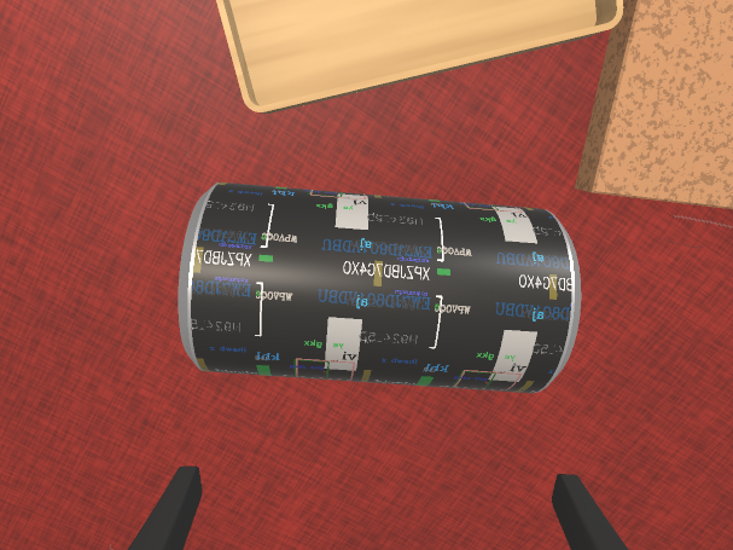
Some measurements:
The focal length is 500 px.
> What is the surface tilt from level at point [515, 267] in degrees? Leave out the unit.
35
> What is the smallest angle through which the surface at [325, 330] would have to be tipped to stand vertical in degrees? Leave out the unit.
84
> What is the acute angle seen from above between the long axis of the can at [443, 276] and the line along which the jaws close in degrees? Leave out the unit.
4
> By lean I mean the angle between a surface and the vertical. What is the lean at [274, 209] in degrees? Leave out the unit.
31
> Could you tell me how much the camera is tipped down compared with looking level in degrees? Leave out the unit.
73
